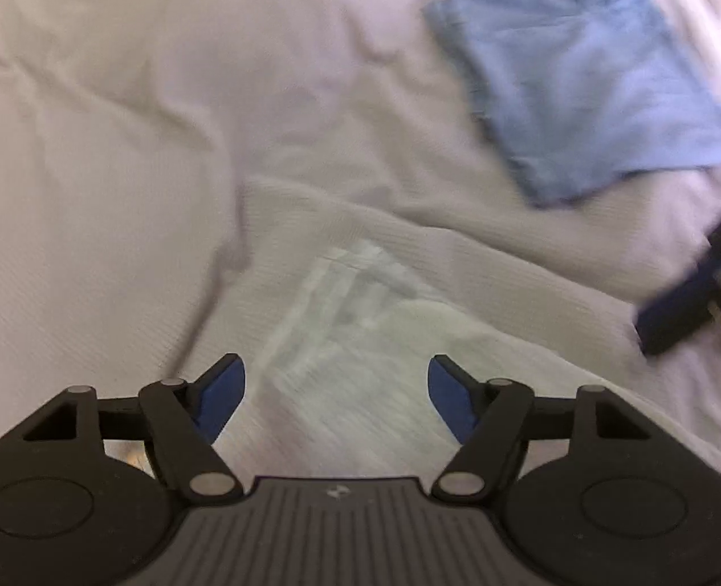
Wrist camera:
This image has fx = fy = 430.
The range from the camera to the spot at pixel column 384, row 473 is 6.0 in.
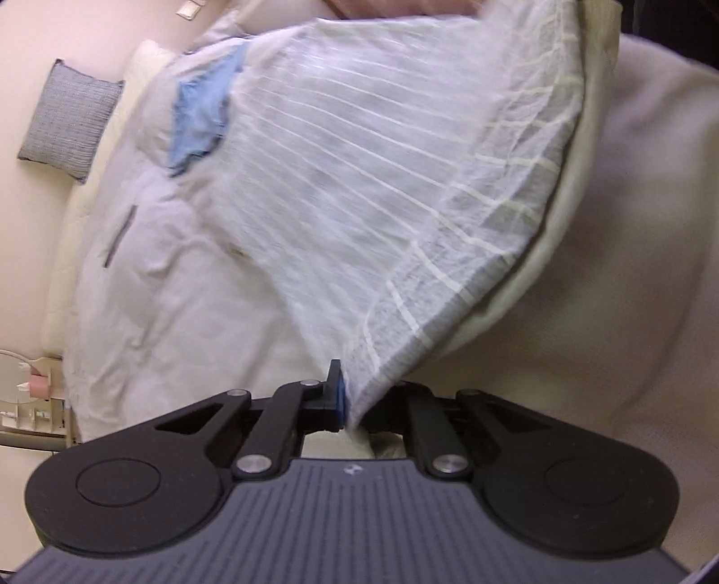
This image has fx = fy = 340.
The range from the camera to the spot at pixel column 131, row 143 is 32.6 in.
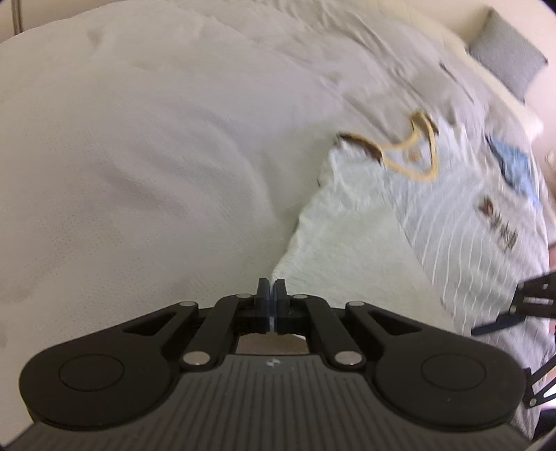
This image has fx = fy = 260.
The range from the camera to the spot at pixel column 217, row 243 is 8.0 in.
